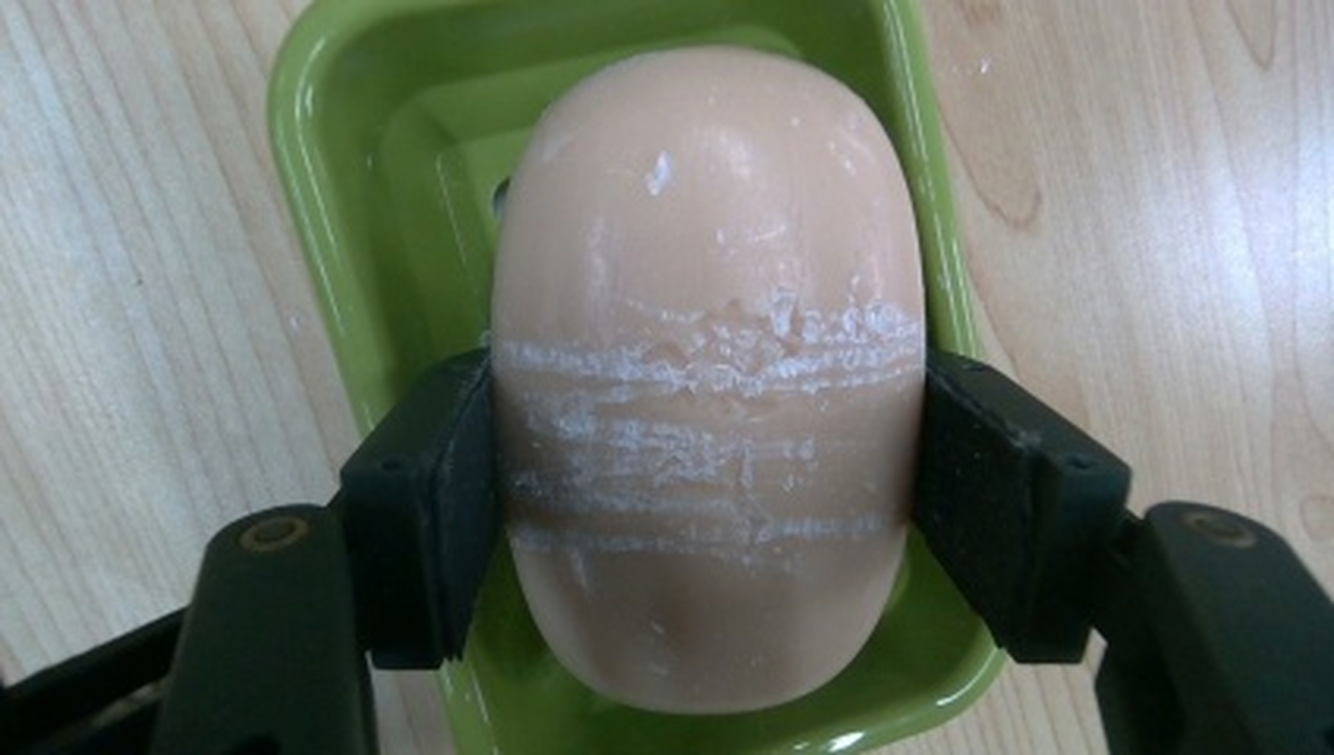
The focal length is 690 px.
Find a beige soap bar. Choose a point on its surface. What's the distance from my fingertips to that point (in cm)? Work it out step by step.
Where the fingertips would meet: at (720, 417), depth ≈ 11.2 cm
Beige soap bar: at (709, 335), depth ≈ 7.2 cm
Forward = object depth - fingertip depth = 7.2 - 11.2 = -4.0 cm
Right of the fingertips ≈ -0.4 cm
Down from the fingertips ≈ -1.1 cm
Straight-line distance = √(forward² + right² + down²) = √((-4.0)² + (-0.4)² + (-1.1)²) = 4.2 cm
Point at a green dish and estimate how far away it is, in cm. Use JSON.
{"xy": [413, 86], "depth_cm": 10.6}
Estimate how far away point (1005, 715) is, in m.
0.152
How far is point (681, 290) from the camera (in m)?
0.071
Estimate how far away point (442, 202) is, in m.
0.117
